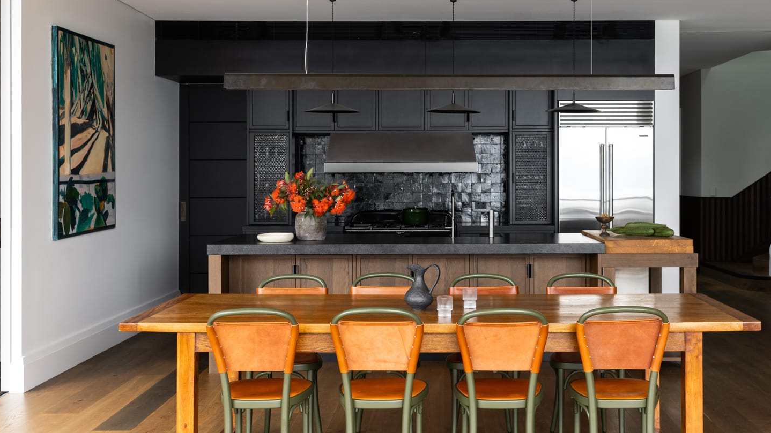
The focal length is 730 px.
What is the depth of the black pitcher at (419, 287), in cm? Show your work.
Opposite edges: (416, 264), (416, 311)
Physical size ~ 22.3 cm
Size in pixels = 311 - 264 = 47 px
Depth = focal length * physical size / size in pixels = 730 * 22.3 / 47 = 346.4 cm
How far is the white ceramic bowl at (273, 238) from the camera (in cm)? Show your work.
Opposite edges: (256, 237), (295, 237)
Physical size ~ 28.0 cm
Size in pixels = 295 - 256 = 39 px
Depth = focal length * physical size / size in pixels = 730 * 28.0 / 39 = 524.1 cm
